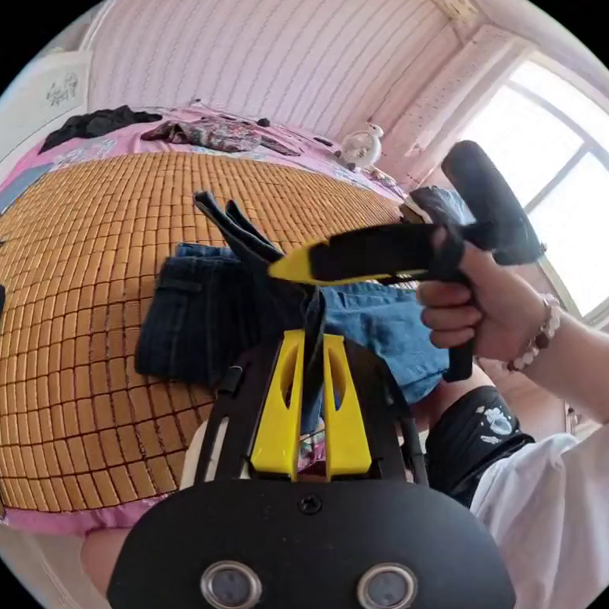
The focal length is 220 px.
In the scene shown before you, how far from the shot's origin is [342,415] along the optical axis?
71 mm

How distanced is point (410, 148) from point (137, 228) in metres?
2.153

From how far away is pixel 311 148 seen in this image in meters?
1.081

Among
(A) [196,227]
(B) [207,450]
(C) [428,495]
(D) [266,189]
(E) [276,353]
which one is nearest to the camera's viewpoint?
(C) [428,495]

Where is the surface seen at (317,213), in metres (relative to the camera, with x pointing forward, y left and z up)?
(0.587, -0.034, 0.252)

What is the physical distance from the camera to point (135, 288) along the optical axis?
0.251m

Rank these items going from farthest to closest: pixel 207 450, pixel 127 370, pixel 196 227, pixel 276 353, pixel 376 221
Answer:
pixel 376 221
pixel 196 227
pixel 127 370
pixel 276 353
pixel 207 450

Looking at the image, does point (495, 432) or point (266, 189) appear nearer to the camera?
point (495, 432)

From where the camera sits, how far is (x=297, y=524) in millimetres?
35

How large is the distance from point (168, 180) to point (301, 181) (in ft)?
1.364

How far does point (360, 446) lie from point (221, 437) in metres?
0.047

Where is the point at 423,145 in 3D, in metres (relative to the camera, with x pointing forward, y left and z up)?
(1.458, -0.978, 1.397)

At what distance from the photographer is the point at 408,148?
157.8cm

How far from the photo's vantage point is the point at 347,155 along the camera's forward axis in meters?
1.108

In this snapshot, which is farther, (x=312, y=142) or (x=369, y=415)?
(x=312, y=142)

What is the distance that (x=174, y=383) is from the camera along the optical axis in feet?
0.687

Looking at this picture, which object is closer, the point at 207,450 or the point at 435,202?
the point at 207,450

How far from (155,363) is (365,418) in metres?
0.228

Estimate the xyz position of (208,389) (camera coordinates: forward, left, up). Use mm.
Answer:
(220, 109, -92)

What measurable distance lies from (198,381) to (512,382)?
6.898 feet

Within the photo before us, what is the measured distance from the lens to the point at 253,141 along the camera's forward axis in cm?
75.8

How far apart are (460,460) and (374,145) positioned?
1370 millimetres

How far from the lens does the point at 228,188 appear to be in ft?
1.624
